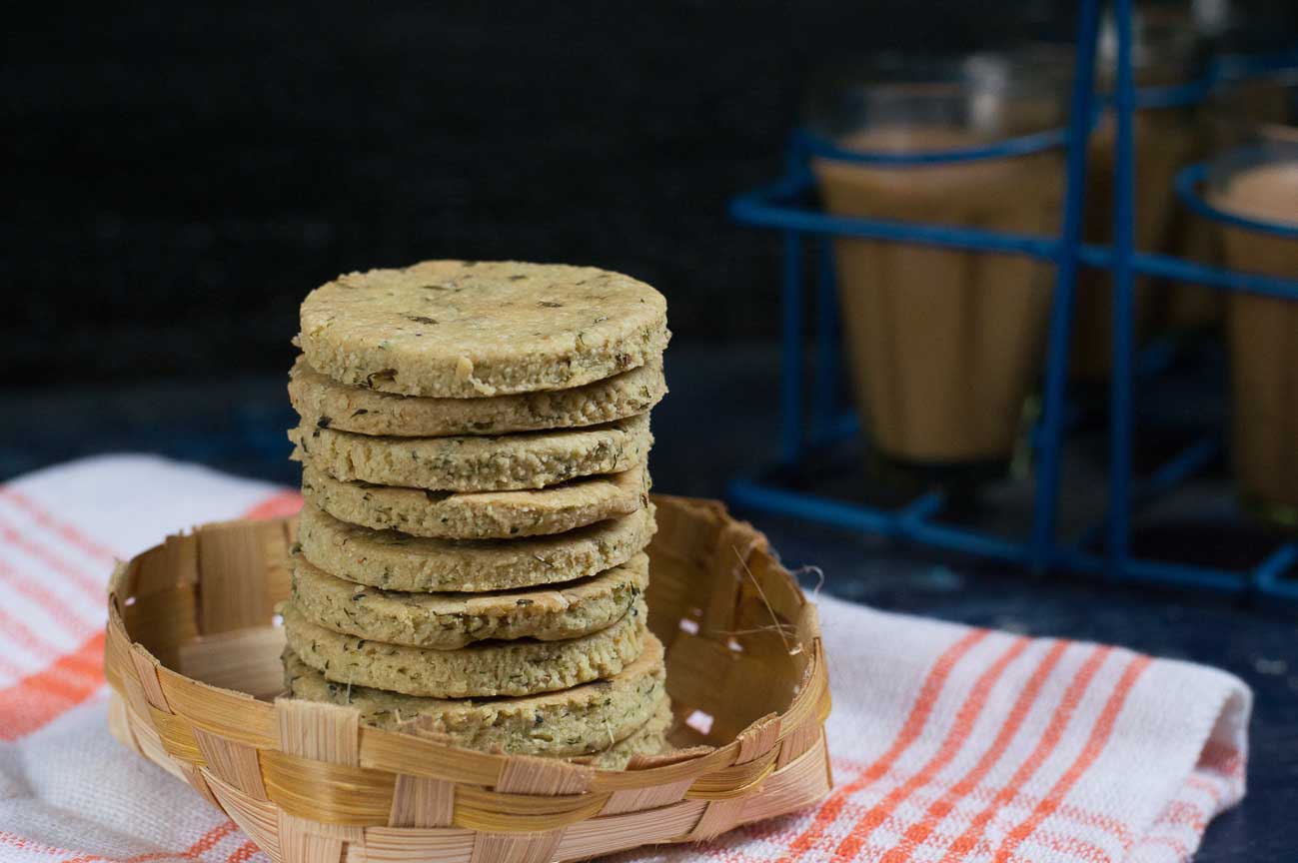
Check the length of the basket rim at pixel <437, 749>.
[a] 7.3 cm
[b] 14.6 cm
[c] 5.2 cm
[d] 10.3 cm
[d] 10.3 cm
how long the cracker with green flecks at pixel <511, 716> in real life
[a] 3.0 cm
[b] 5.6 cm
[c] 10.4 cm
[d] 1.6 cm
[b] 5.6 cm
How distant is the basket rim at pixel <437, 749> from the cracker with green flecks at pixel <511, 716>?
[a] 1.4 cm
[b] 2.6 cm
[c] 0.4 cm
[d] 0.8 cm
[b] 2.6 cm
